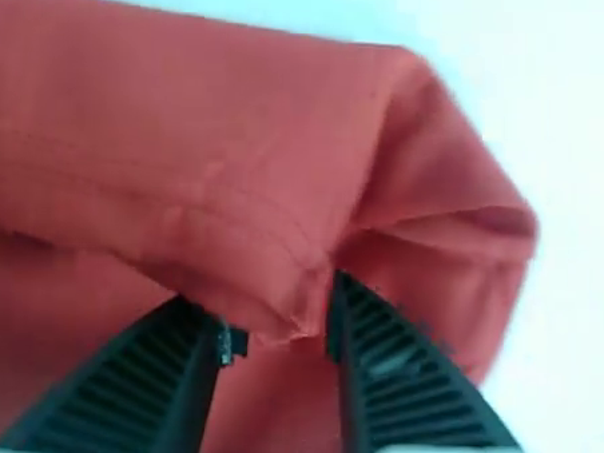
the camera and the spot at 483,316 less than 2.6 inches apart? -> no
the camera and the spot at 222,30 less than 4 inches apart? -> no
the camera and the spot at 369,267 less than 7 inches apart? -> yes
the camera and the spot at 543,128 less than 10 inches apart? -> yes
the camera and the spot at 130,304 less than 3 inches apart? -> no
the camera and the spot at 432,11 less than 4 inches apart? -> no
